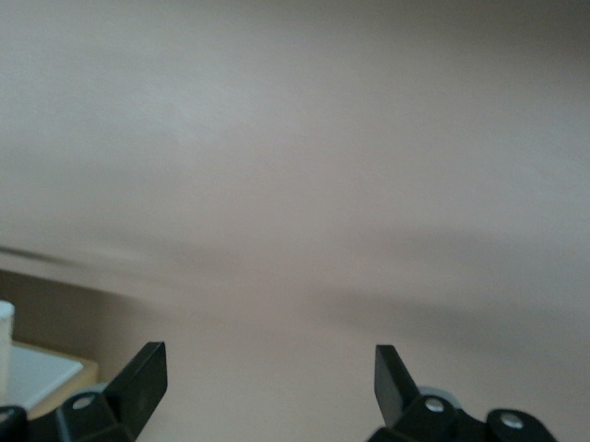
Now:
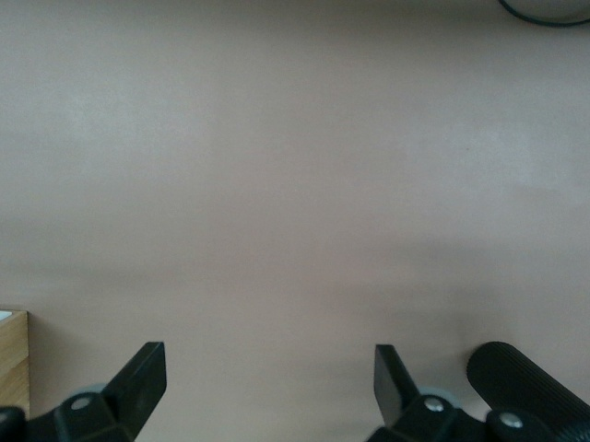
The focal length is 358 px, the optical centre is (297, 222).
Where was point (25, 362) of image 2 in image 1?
hidden
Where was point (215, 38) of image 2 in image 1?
[383, 44]
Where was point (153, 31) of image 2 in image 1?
[299, 30]
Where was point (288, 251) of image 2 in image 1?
[437, 344]
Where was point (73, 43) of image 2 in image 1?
[193, 41]
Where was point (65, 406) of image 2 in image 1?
on the gripper
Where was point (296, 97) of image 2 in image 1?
[486, 136]
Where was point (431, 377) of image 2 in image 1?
out of view
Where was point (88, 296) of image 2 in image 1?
[171, 357]
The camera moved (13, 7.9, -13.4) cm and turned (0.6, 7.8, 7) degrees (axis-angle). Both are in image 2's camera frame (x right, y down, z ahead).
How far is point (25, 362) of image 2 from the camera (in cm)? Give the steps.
Same point in image 1: hidden, so can't triangulate
Estimated depth ~ 54.4 cm
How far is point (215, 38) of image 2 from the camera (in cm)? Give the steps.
Same point in image 1: (383, 44)
Lens distortion: small
Corrected for the turn = (383, 44) rotated by (-0.6, -7.8, -7) degrees = (311, 46)
Disparity in x = 311 - 215 = 96 px
Pixels from centre = 311 - 297 = 14 px
Depth = (focal length * move right - pixels from centre * move ahead) / disparity = (358 * 13 - 14 * (-13.4)) / 96 = (4654 - (-187.6)) / 96 = 4841.6 / 96 = 50.4 cm
